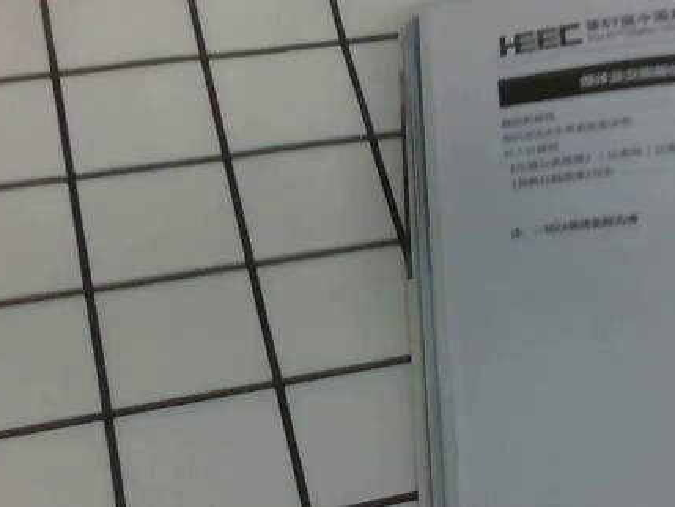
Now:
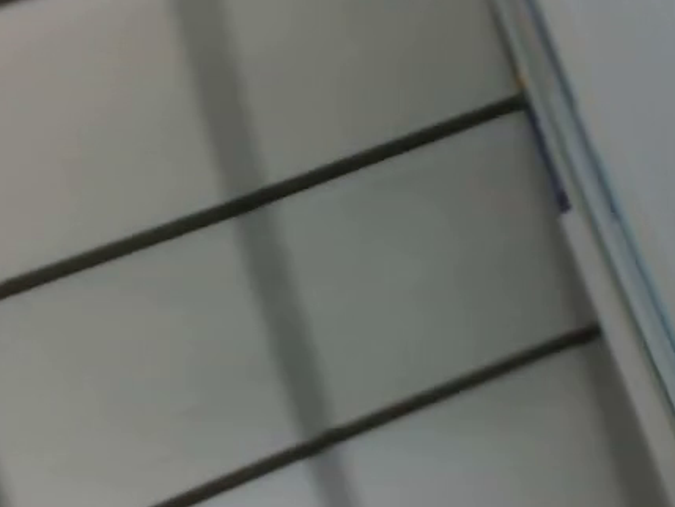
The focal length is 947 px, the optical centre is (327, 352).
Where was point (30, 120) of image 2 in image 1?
[483, 286]
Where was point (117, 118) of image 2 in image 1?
[529, 292]
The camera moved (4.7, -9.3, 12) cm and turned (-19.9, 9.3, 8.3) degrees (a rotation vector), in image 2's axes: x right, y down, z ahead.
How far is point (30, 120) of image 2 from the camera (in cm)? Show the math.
Match in image 1: (483, 286)
Lens distortion: small
Corrected for the turn = (483, 286) rotated by (19.9, -9.3, -8.3) degrees = (297, -77)
Shift in x = 297 - 30 = 267 px
Pixels from centre = 297 - 327 = -30 px
Depth = (focal length · move right - pixels from centre · move ahead) / shift = (947 · 4.7 - (-30) · 12) / 267 = (4450.9 - (-360)) / 267 = 4810.9 / 267 = 18.0 cm
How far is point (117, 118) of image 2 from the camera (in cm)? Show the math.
Match in image 1: (529, 292)
Lens distortion: small
Corrected for the turn = (529, 292) rotated by (19.9, -9.3, -8.3) degrees = (346, -75)
Shift in x = 346 - 117 = 229 px
Pixels from centre = 346 - 327 = 19 px
Depth = (focal length · move right - pixels from centre · move ahead) / shift = (947 · 4.7 - 19 · 12) / 229 = (4450.9 - 228) / 229 = 4222.9 / 229 = 18.4 cm
